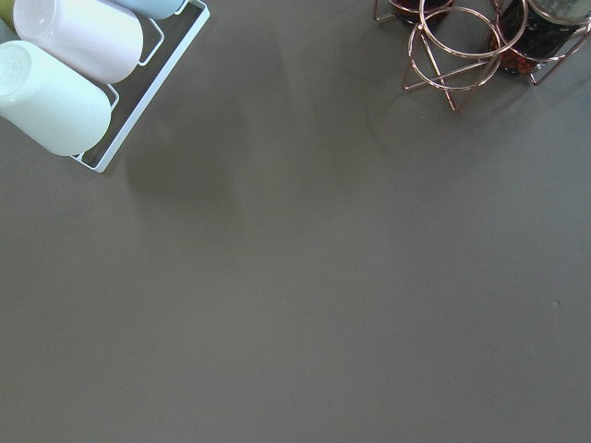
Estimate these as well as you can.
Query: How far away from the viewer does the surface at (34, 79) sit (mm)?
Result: Roughly 334 millimetres
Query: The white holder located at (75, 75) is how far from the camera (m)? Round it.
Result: Roughly 0.37 metres
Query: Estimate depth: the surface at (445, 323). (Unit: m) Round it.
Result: Roughly 0.42 metres
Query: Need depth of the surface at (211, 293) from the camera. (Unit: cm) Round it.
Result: Roughly 45 centimetres
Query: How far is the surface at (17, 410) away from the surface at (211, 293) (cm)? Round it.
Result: Roughly 24 centimetres
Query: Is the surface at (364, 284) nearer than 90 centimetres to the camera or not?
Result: Yes
